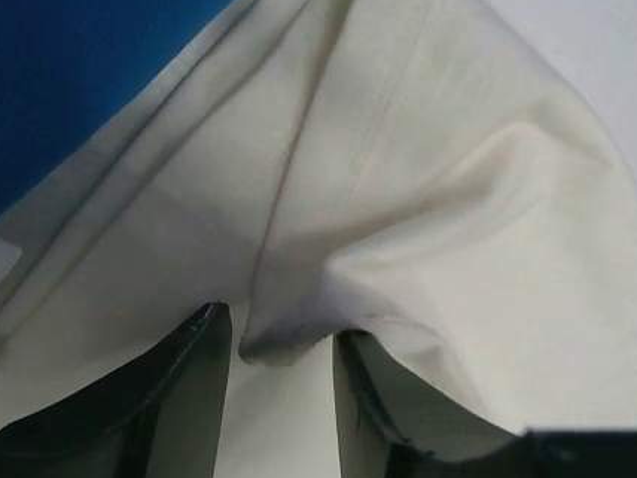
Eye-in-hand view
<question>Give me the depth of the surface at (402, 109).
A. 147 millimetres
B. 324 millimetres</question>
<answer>A</answer>
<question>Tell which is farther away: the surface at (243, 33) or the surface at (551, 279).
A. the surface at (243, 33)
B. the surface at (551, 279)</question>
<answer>B</answer>
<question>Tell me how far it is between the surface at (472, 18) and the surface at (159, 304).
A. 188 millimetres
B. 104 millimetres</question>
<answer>B</answer>
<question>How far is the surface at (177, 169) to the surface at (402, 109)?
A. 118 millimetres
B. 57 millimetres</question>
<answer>B</answer>
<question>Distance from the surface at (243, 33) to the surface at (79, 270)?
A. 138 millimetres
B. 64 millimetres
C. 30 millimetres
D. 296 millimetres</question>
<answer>B</answer>
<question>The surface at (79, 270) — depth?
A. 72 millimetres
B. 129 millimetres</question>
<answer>B</answer>
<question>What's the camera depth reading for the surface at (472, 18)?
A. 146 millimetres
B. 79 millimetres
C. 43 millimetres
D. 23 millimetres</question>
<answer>A</answer>
